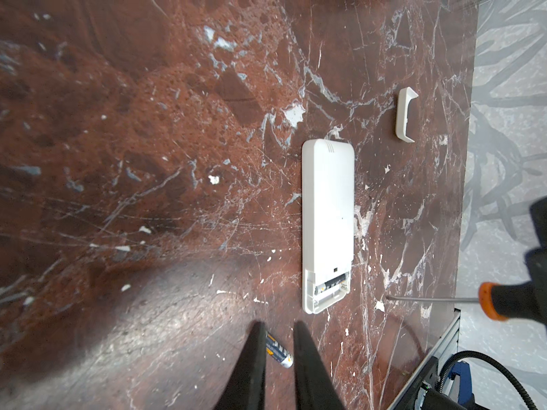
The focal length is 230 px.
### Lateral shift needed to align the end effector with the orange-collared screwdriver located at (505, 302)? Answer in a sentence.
To line the gripper up with the orange-collared screwdriver located at (505, 302), it needs to move 11.4cm to the right.

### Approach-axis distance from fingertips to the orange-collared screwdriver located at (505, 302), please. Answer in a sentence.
To be level with the orange-collared screwdriver located at (505, 302), the gripper must still advance 1.9cm.

